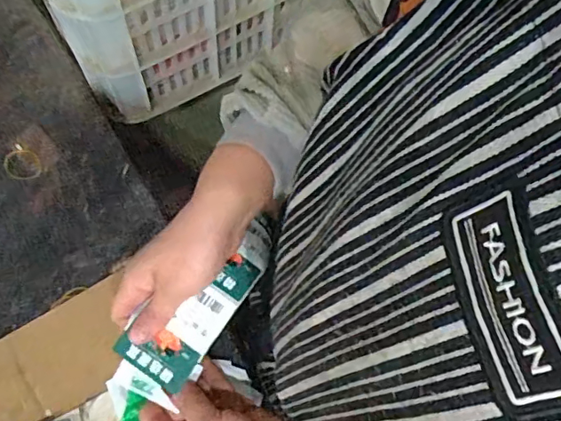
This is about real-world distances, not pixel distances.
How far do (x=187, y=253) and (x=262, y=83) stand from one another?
13.3 centimetres

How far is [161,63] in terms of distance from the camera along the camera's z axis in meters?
0.61

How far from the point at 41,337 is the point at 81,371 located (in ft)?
0.18

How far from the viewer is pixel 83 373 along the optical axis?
0.47 meters

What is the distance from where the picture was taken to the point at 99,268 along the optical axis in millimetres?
524

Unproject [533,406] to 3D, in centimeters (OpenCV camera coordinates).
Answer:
(8.1, 6.3, 16.6)

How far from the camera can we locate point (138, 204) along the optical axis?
55.6 centimetres

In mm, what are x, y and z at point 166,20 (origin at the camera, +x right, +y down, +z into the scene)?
(-124, -206, 562)

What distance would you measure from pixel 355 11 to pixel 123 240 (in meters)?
0.32

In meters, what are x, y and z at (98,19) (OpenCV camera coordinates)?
(-0.179, -0.186, 0.507)

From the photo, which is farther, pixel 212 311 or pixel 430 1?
pixel 212 311

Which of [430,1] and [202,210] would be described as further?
[202,210]

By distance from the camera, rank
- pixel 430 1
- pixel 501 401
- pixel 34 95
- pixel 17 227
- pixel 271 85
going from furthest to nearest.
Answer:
pixel 34 95 → pixel 17 227 → pixel 271 85 → pixel 430 1 → pixel 501 401

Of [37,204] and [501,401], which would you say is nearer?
[501,401]

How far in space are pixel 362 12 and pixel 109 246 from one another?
1.088 ft

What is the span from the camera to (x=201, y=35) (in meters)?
0.61

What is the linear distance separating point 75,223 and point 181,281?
0.23 m

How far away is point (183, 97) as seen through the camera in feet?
2.28

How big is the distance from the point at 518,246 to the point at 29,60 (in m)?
0.62

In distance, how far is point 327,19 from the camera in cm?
38.3

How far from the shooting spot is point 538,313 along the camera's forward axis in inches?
6.47

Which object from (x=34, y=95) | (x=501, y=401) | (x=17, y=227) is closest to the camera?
(x=501, y=401)

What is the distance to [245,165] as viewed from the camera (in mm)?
379
